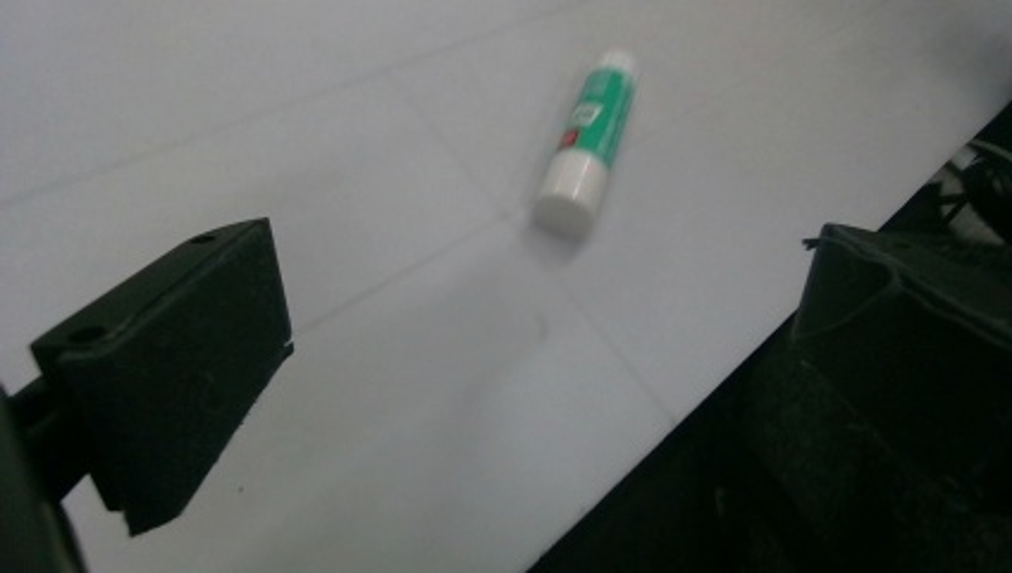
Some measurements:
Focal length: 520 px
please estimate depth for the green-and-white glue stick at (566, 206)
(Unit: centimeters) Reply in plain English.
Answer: In this image, the depth of the green-and-white glue stick at (566, 206) is roughly 20.6 cm.
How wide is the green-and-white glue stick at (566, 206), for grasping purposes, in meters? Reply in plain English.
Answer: The green-and-white glue stick at (566, 206) is approximately 0.022 m in width.
